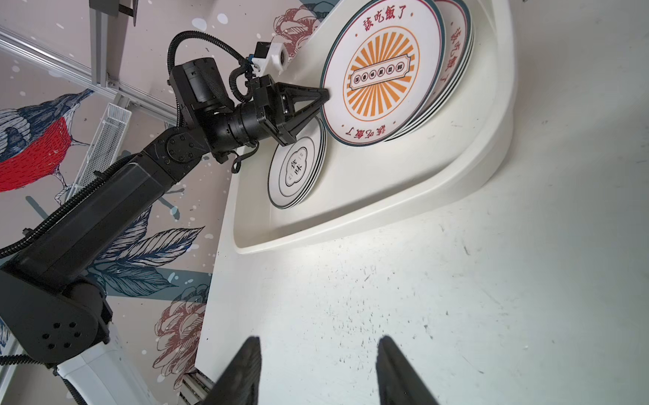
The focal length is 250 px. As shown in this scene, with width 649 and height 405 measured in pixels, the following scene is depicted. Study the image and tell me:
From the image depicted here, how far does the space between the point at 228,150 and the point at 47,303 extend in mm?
276

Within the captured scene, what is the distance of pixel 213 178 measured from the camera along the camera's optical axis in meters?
0.896

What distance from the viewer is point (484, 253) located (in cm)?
22.9

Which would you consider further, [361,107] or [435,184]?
[361,107]

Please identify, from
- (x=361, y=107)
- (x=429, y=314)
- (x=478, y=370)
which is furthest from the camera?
(x=361, y=107)

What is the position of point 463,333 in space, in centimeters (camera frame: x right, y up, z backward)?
(12.3, -10.9, -22.4)

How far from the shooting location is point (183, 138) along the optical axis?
340 mm

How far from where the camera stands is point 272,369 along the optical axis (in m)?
0.413

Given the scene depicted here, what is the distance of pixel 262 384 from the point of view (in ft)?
1.385

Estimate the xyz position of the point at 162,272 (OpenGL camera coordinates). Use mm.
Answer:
(-484, -195, -734)

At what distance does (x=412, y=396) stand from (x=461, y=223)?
217 mm

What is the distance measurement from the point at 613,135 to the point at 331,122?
0.907 feet

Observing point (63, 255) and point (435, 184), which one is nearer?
point (435, 184)

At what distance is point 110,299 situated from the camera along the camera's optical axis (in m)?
0.643

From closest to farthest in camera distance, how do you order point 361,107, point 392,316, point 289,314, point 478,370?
point 478,370, point 392,316, point 361,107, point 289,314

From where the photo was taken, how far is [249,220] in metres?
0.497

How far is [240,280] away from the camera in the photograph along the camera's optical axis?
595 mm

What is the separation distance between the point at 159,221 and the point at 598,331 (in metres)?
0.906

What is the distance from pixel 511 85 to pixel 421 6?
19.1cm

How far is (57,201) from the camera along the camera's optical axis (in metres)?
0.619

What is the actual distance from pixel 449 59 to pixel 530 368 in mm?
281

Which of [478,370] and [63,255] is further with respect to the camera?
[63,255]

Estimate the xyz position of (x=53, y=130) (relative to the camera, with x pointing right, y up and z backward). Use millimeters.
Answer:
(-714, 178, -641)
